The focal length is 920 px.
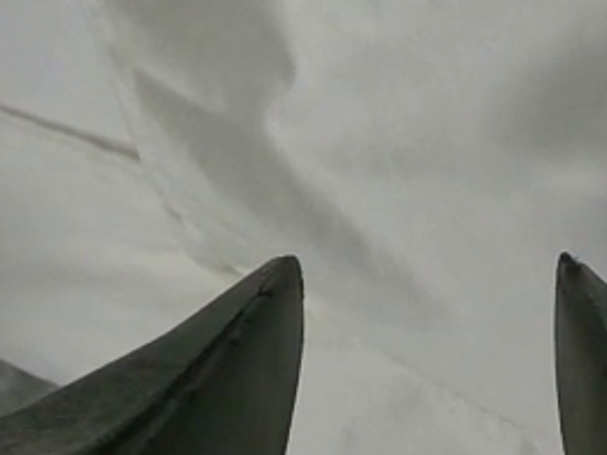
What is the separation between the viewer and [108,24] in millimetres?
208

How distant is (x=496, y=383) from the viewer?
0.215 m

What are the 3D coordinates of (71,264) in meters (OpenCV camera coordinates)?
(-0.075, 0.012, 0.321)

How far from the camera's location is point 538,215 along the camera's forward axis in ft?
0.619

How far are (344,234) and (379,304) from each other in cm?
2.0

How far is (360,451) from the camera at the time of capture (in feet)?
0.848

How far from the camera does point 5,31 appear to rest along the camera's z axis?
29.5 cm

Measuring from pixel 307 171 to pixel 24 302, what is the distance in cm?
16.4

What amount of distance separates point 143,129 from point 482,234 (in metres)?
0.084

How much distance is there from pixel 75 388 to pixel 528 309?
124mm

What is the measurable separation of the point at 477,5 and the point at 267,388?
0.305 feet

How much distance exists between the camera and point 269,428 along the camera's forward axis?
12.8 cm

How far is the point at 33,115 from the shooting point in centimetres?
30.2

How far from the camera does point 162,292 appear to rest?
0.960ft

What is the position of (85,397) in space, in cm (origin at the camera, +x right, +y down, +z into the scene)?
(-2.1, 1.7, 9.5)

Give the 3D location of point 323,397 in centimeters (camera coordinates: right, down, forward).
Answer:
(0.6, 4.7, 26.0)

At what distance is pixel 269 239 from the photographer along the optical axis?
236 mm

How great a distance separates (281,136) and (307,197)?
0.016m
